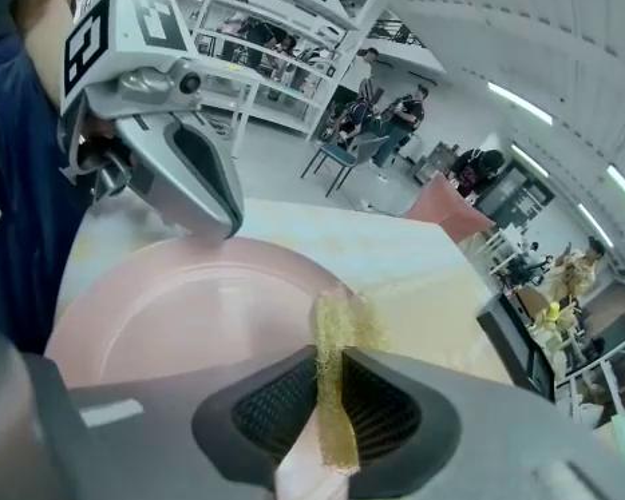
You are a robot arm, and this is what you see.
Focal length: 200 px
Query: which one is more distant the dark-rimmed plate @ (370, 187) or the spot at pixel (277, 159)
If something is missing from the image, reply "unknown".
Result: unknown
Query: Find the distance between the spot at pixel (515, 233) and the spot at pixel (218, 297). Give it in centimetres. Number only.
Result: 487.2
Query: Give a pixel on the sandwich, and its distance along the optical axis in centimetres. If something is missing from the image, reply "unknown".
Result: unknown
Query: Give a pixel on a sponge, and its distance along the optical axis in centimetres. If something is missing from the image, reply "unknown".
Result: (336, 345), 10.7 centimeters
Query: What distance separates the plate @ (189, 305) from the camera (centimetres)? Number only. If something is missing from the image, reply "unknown".
Result: 14.8
Query: Depth check: which is nearer the camera, the spot at pixel (518, 221) or the spot at pixel (351, 265)?
Result: spot at pixel (351, 265)
